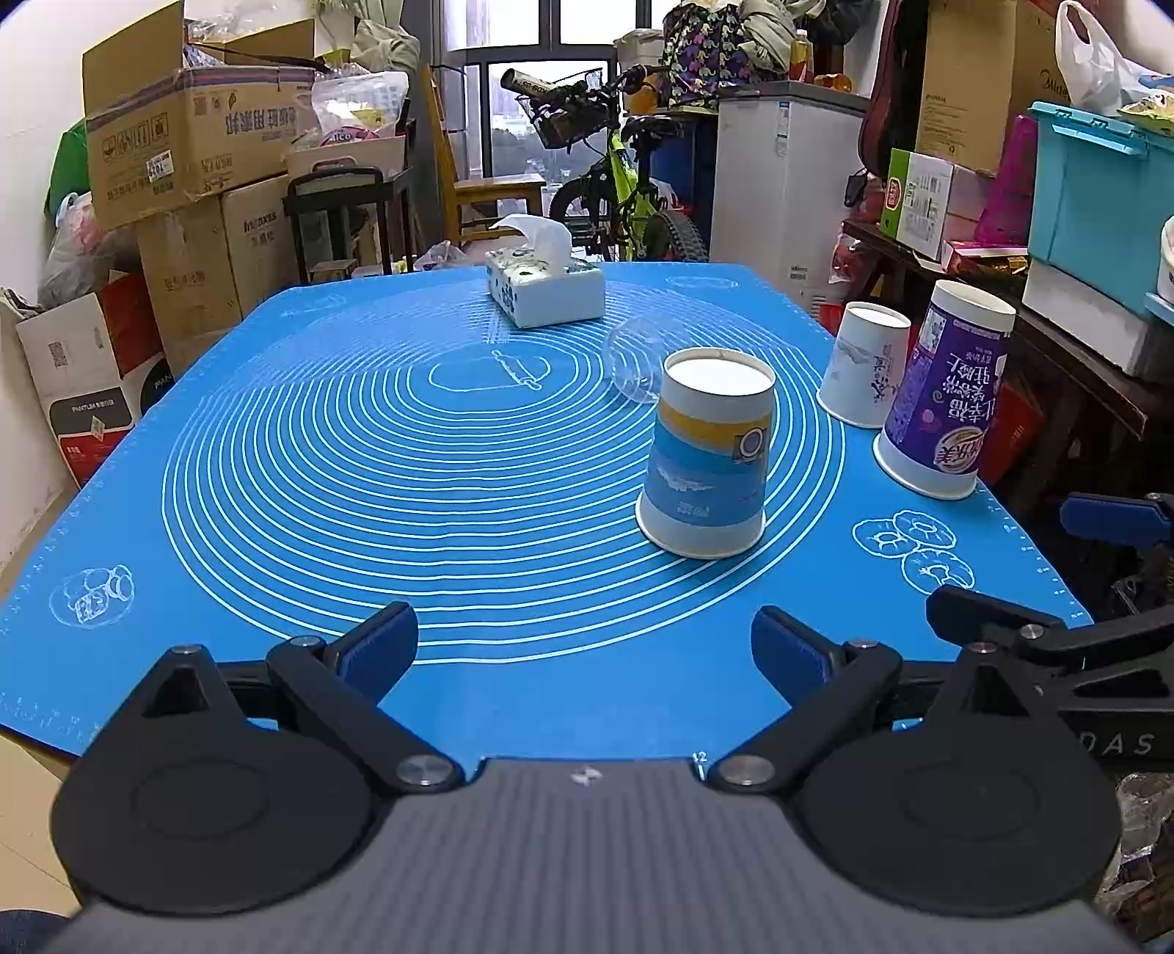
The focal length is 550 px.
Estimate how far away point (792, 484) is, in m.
0.31
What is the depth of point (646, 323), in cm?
51.6
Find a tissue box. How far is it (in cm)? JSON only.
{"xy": [544, 290], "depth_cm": 48.3}
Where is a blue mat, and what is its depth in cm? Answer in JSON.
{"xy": [366, 455], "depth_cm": 33.5}
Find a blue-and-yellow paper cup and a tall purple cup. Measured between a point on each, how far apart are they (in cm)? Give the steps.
Blue-and-yellow paper cup: pixel (705, 459), depth: about 23.6 cm
Tall purple cup: pixel (943, 392), depth: about 27.2 cm
Difference across the image: about 16.4 cm
Depth difference = 27.2 - 23.6 = 3.6 cm
Distance = sqrt(difference across the image^2 + depth difference^2) = sqrt(16.4^2 + 3.6^2) = 16.8 cm
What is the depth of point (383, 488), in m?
0.31
